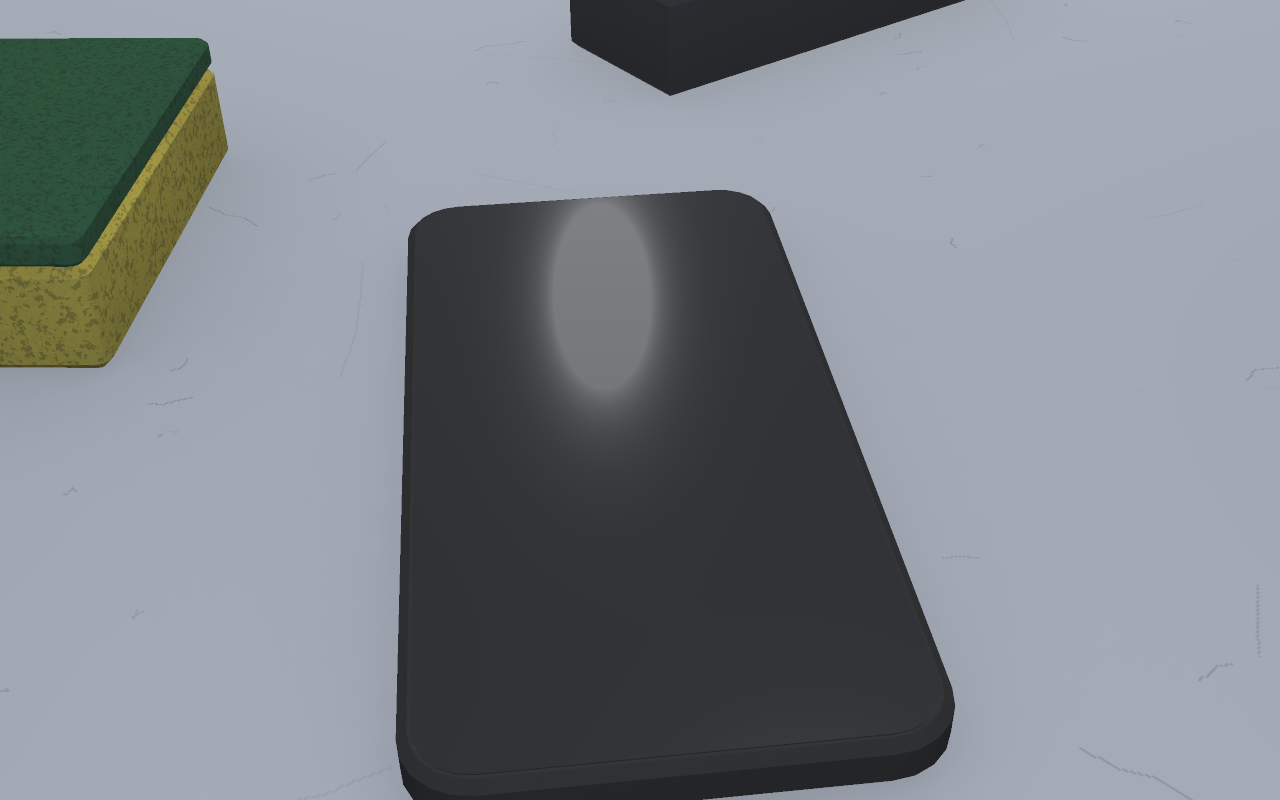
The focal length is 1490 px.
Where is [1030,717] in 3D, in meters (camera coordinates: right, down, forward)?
(0.053, 0.043, 0.202)

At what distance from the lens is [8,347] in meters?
0.268

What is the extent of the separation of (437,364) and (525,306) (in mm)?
23

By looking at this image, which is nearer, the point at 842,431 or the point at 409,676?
the point at 409,676

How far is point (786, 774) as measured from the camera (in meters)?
0.188

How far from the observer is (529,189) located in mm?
327

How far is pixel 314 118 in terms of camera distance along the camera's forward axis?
358 mm

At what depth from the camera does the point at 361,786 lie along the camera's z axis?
0.194 m

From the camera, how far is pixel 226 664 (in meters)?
0.212

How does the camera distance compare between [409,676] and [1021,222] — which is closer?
[409,676]

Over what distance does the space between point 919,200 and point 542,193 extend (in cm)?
8.2

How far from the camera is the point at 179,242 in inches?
12.21

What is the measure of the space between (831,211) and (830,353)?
0.054 metres

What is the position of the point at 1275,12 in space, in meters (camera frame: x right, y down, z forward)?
(0.173, -0.106, 0.406)

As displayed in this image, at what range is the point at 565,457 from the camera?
0.236 m

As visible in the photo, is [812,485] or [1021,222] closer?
[812,485]

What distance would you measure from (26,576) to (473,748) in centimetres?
8.4
